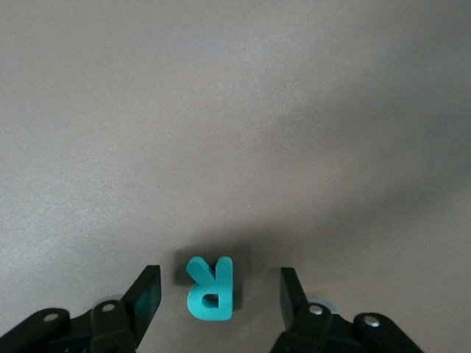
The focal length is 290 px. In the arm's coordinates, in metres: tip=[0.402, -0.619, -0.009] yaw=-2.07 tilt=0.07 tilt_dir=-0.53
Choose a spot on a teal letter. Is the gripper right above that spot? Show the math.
Teal letter: at (218, 284)
Going straight down, the gripper lands at: (219, 287)
Error right in the picture ≈ -0.001 m
Error up in the picture ≈ 0.005 m
Picture right, in the arm's axes = (cos(yaw), sin(yaw)) = (cos(-2.07), sin(-2.07)) = (-0.479, -0.878)
Picture up, in the arm's axes = (-sin(yaw), cos(yaw)) = (0.878, -0.479)
Move = error right × picture right + error up × picture up = -0.001 × (-0.479, -0.878) + 0.005 × (0.878, -0.479) = (0.005, -0.002) m
Target = tip + move = (0.402, -0.619) + (0.005, -0.002) = (0.407, -0.621) m
Distance to move = √(0.005² + (-0.002)²) = 0.005 m
Lined up (within 0.02 m)? 0.005 < 0.02, so yes
